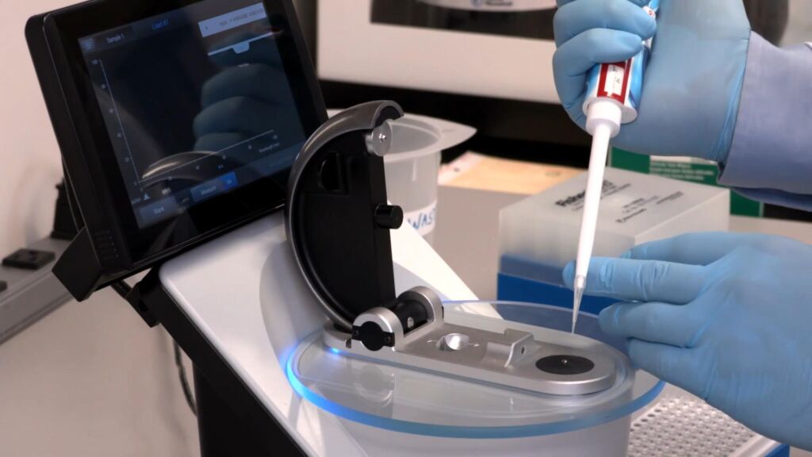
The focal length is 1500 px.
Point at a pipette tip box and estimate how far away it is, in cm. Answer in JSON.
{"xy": [615, 233], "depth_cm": 85.1}
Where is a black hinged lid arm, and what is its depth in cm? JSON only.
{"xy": [346, 213], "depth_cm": 63.9}
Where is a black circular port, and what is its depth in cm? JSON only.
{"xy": [565, 365], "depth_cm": 62.2}
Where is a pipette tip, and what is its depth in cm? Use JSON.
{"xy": [577, 298], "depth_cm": 66.4}
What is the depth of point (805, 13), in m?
1.25
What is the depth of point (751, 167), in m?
0.76
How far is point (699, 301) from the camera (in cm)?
67.6
